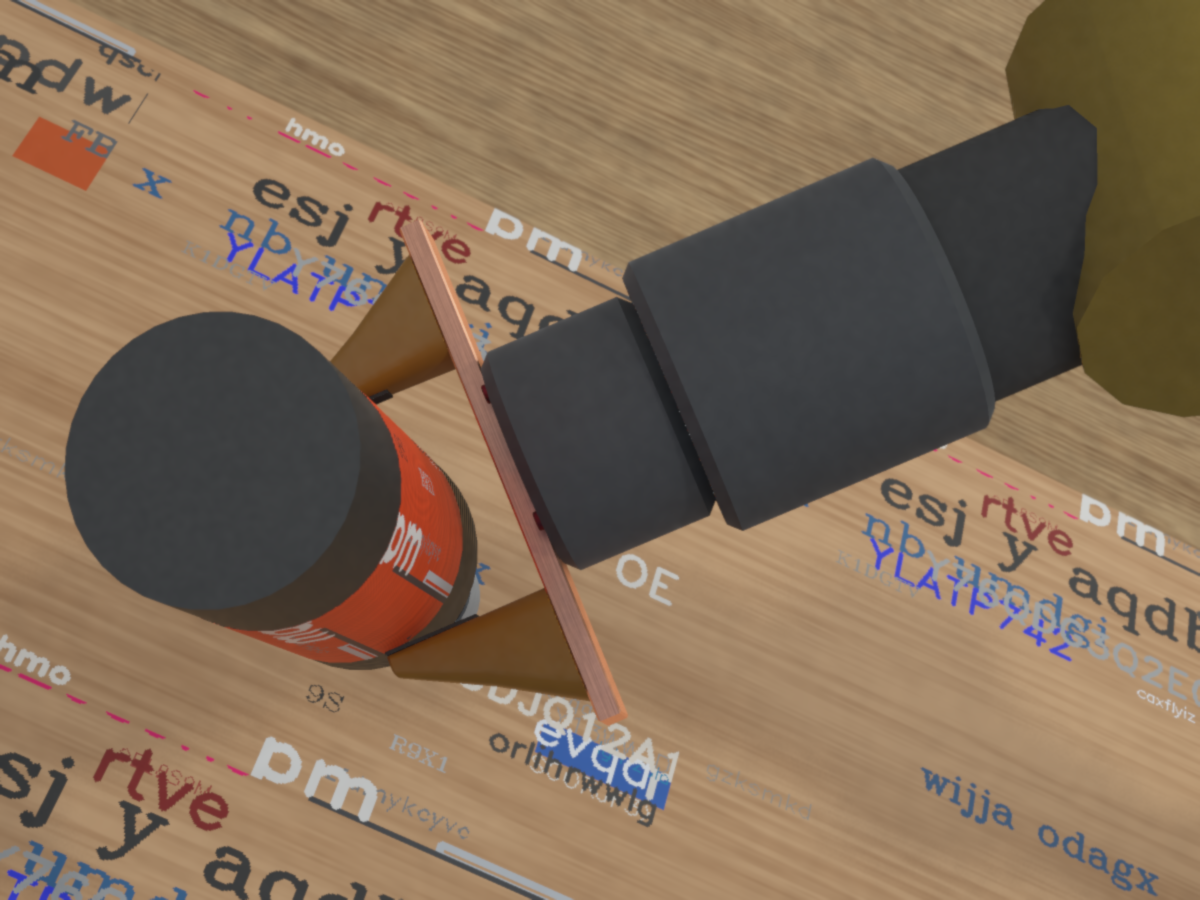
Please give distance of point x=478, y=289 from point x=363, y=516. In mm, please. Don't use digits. five hundred fifty millimetres
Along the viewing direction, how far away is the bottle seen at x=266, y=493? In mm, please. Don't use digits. four hundred thirty millimetres
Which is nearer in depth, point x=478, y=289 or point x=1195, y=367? point x=1195, y=367
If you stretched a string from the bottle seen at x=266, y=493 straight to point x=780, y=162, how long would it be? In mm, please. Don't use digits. two thousand ninety-nine millimetres
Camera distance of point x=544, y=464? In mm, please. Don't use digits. five hundred fourteen millimetres
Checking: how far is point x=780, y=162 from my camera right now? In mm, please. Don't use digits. two thousand four hundred eighty-four millimetres
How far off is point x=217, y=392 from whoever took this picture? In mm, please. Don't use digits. four hundred thirty-five millimetres
